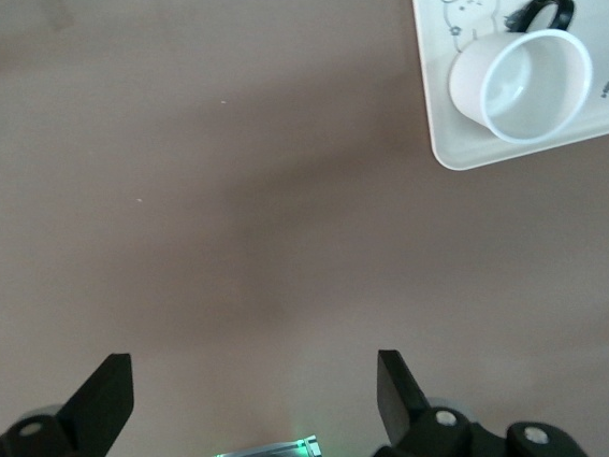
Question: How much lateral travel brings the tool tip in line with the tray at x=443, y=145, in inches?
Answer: 7 in right

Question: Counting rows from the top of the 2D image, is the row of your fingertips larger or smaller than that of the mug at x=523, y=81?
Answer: larger

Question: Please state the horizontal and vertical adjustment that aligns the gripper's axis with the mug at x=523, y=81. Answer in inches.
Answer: 10 in right, 7 in up

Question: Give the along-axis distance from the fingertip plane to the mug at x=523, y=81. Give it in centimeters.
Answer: approx. 29 cm

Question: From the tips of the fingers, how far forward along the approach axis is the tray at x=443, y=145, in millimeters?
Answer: approx. 300 mm

